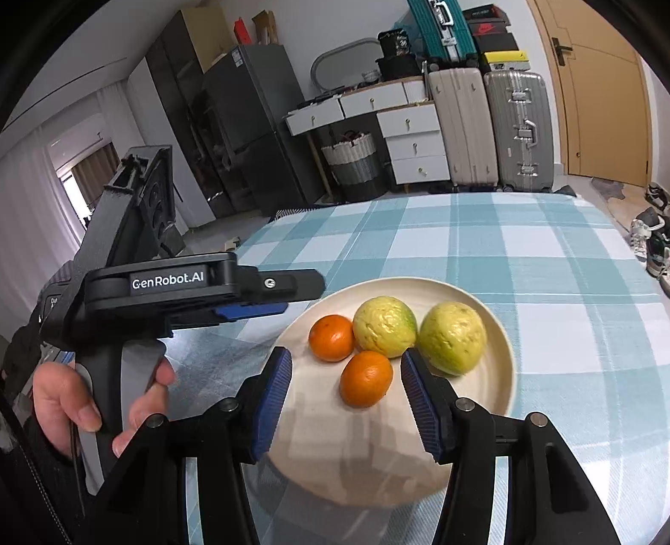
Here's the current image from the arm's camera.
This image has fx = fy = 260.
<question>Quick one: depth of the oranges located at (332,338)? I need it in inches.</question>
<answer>8.2 in</answer>
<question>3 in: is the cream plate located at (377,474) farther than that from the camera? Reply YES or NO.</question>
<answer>YES</answer>
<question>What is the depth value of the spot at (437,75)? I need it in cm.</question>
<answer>103.8 cm</answer>
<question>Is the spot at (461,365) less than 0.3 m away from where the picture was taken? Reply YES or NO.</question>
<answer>YES</answer>
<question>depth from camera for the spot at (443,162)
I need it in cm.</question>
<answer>137.7 cm</answer>
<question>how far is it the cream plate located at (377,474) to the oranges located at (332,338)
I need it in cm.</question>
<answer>11.2 cm</answer>
